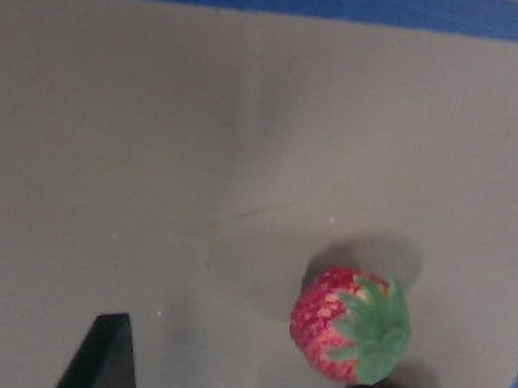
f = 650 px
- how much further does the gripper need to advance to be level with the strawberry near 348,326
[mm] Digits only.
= 7
